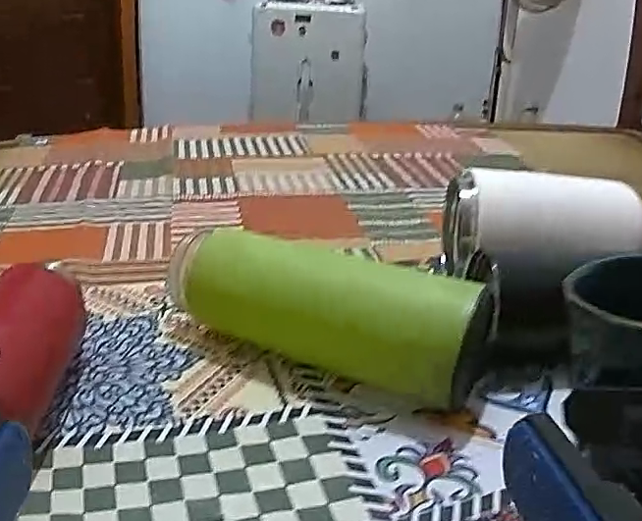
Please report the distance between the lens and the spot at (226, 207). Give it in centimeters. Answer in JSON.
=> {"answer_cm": 98.9}
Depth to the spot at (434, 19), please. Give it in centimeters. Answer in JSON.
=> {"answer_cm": 225.5}
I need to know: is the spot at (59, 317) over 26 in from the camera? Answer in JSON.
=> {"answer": false}
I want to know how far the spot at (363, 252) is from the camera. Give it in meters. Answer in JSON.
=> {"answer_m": 0.875}
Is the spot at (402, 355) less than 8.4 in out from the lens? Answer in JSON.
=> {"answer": false}
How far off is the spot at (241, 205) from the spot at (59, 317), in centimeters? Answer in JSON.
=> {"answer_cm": 72.3}
